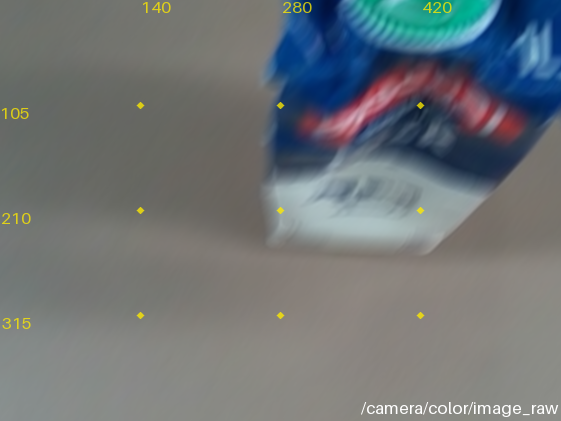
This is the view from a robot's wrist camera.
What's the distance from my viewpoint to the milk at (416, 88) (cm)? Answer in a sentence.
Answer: I'd estimate 13.0 centimetres.
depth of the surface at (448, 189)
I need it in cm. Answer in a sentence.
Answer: I'd estimate 20.2 centimetres.
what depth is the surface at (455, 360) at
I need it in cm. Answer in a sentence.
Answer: I'd estimate 32.4 centimetres.
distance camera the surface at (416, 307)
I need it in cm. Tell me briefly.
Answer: Roughly 33.5 centimetres.
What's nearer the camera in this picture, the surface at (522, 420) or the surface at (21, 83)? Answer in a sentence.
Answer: The surface at (522, 420) is in front.
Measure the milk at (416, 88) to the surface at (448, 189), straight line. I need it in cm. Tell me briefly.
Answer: Best guess: 7.9 centimetres.
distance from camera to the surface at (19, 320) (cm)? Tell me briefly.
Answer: 35.5 centimetres, roughly.
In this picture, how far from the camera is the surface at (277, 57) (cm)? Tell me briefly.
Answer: Close to 12.2 centimetres.
